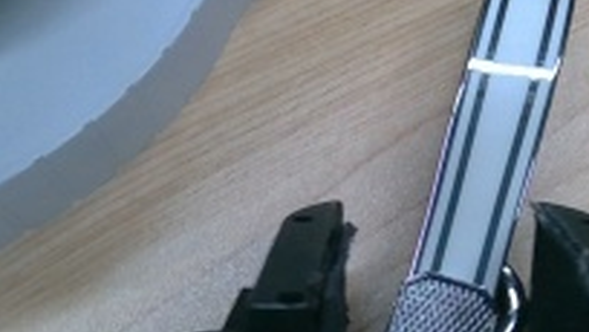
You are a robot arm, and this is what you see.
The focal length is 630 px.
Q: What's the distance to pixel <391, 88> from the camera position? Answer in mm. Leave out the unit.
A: 133
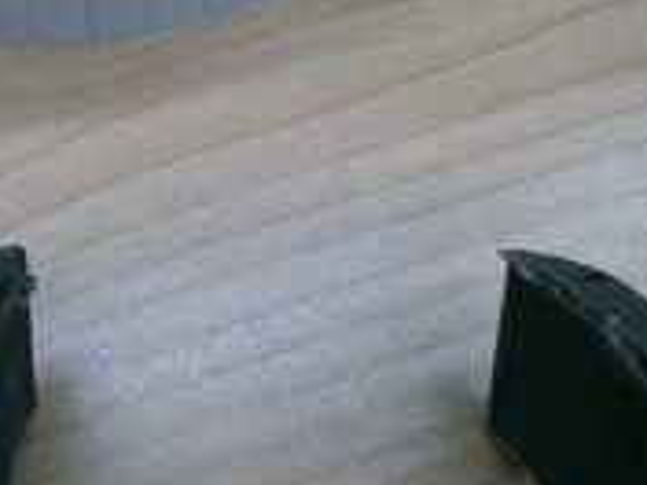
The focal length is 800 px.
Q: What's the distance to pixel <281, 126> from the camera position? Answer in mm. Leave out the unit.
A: 133
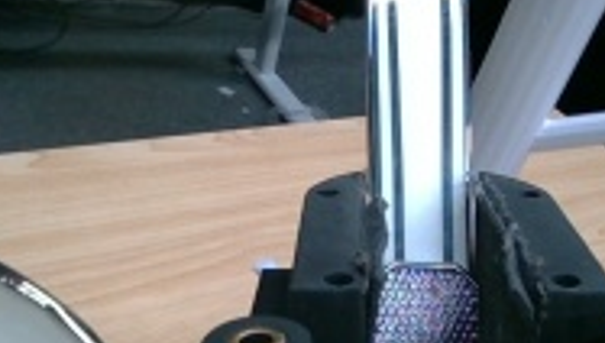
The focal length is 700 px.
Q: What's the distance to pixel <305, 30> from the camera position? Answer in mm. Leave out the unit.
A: 2349
